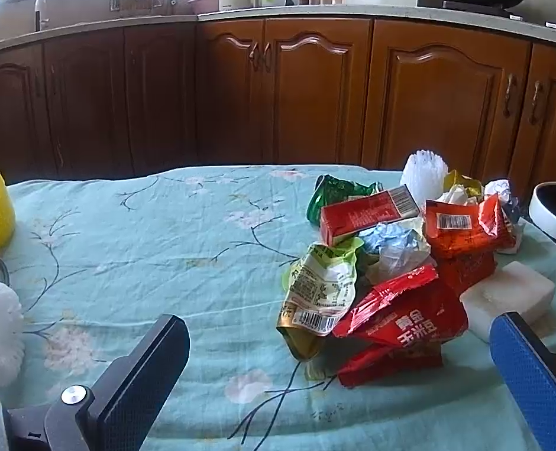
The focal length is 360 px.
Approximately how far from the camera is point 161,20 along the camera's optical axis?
141.4cm

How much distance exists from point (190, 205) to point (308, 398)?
34.4 centimetres

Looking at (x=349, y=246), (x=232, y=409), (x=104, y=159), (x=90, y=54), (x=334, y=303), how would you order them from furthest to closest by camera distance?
(x=104, y=159) → (x=90, y=54) → (x=349, y=246) → (x=334, y=303) → (x=232, y=409)

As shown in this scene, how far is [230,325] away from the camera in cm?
32.4

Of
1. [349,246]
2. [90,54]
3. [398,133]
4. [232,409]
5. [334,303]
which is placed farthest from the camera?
[90,54]

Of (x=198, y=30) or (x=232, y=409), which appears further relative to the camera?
(x=198, y=30)

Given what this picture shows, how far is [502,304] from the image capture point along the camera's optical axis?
27.8 cm

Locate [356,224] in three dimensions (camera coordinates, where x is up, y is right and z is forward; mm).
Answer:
(1, 81, 373)

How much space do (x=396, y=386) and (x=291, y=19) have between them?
127.2 centimetres

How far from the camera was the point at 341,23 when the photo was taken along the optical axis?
3.450 feet

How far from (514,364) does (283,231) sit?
37.6cm

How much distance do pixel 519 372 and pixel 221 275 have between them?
329 millimetres

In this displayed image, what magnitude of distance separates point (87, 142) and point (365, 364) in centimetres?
156.1

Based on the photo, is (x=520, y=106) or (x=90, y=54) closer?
(x=520, y=106)

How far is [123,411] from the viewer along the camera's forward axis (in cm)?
7.6

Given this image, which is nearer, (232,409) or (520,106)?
(232,409)

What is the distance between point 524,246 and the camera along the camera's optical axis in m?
0.395

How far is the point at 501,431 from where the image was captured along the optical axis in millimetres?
201

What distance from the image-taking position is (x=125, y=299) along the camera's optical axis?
0.353 metres

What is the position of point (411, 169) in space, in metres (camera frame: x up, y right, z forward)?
(0.078, 0.183, 0.480)

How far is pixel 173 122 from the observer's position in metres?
1.693

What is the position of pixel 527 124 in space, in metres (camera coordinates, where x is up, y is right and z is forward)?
(0.266, 0.645, 0.778)

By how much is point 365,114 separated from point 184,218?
0.835m
